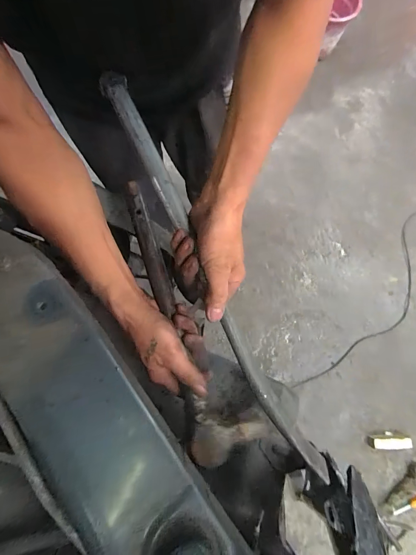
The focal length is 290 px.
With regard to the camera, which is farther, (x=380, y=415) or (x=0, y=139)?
(x=380, y=415)

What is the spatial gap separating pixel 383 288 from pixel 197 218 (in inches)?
48.55

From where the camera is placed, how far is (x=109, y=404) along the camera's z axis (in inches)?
7.19

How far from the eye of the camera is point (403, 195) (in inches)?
53.38

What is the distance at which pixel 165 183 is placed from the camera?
1.134 ft

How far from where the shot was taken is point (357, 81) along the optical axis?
4.999ft

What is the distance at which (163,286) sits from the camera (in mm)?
367

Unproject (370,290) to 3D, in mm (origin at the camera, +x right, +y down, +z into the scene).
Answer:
(716, 59, 1264)

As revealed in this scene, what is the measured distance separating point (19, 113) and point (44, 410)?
0.29 m

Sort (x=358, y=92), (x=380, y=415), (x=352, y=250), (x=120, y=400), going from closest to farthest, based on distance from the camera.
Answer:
(x=120, y=400) → (x=380, y=415) → (x=352, y=250) → (x=358, y=92)

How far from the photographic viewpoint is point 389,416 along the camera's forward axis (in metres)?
1.15

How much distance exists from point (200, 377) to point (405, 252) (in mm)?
1359

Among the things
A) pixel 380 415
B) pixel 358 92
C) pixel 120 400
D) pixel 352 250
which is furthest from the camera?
pixel 358 92

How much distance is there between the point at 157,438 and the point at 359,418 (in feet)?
4.09

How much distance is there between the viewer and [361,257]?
4.270 ft

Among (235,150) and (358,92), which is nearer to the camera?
(235,150)

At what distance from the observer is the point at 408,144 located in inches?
55.69

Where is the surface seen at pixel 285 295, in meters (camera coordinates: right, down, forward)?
(0.334, 0.076, 1.238)

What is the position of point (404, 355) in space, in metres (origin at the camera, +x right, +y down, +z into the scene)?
(0.830, 0.328, 1.211)

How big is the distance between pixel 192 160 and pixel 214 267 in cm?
45.4

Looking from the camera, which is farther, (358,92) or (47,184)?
(358,92)

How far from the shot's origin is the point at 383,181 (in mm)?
1364

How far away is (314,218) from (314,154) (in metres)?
0.35
